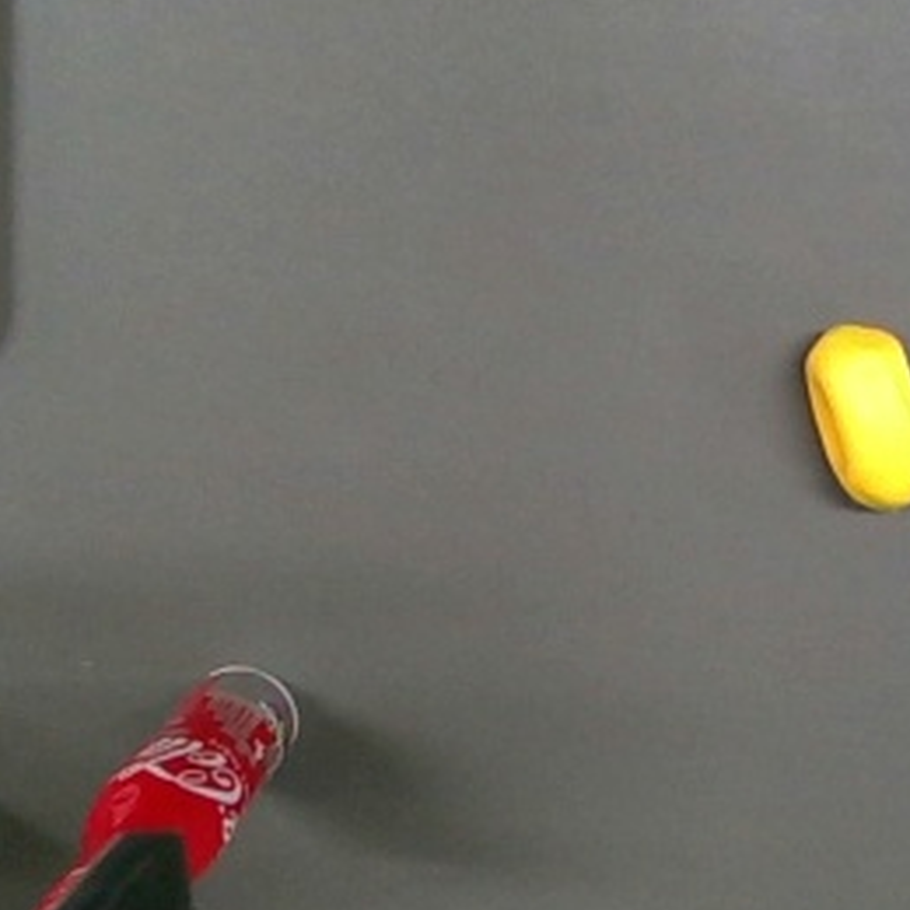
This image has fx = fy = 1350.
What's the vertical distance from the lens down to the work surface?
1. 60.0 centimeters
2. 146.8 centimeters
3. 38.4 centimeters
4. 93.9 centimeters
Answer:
1
